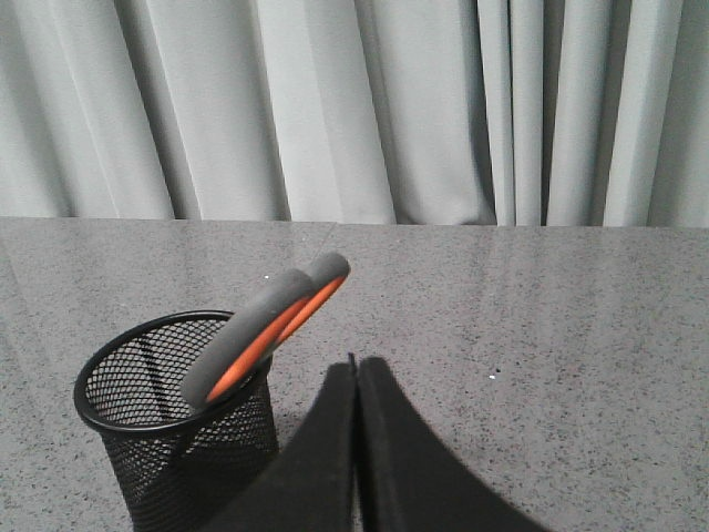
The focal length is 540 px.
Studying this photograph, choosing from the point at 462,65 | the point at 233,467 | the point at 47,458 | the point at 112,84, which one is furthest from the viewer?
the point at 112,84

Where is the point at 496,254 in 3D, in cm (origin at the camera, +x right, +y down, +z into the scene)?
(13.9, 0.0, 54.5)

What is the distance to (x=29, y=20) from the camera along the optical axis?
65.8cm

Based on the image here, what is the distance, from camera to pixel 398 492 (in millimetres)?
67

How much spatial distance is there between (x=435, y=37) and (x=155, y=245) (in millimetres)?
387

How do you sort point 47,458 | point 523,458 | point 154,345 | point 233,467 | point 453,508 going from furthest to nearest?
point 47,458 > point 523,458 > point 154,345 > point 233,467 > point 453,508

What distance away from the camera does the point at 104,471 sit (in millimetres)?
325

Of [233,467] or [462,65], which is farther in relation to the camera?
[462,65]

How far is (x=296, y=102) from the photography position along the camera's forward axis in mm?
605

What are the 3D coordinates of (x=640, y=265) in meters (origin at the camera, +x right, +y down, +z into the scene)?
(0.259, 0.010, 0.503)

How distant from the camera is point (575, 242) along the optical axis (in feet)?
1.818

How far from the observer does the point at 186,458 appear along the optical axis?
23.2cm

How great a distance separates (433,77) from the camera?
60.0 centimetres

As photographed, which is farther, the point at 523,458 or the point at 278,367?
the point at 278,367

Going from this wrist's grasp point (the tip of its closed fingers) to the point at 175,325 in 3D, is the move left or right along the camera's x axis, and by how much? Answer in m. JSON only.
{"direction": "left", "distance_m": 0.100}

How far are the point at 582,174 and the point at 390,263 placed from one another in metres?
0.242

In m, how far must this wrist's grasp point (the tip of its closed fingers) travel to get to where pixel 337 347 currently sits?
0.307

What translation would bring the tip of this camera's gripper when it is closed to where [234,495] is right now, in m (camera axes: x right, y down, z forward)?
(-0.058, 0.080, 0.136)

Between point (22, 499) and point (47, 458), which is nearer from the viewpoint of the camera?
point (22, 499)

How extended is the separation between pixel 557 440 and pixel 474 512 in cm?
29.2

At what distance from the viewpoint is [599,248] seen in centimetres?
53.8

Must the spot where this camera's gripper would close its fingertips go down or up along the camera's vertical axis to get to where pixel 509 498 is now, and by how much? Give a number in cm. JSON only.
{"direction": "down", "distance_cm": 9.7}

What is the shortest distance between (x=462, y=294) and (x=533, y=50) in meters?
0.268

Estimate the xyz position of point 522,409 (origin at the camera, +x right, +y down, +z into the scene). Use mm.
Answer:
(104, 99, 348)

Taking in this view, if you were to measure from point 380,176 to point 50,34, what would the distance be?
1.419 ft

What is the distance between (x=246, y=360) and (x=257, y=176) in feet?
1.575

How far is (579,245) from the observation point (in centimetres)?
54.8
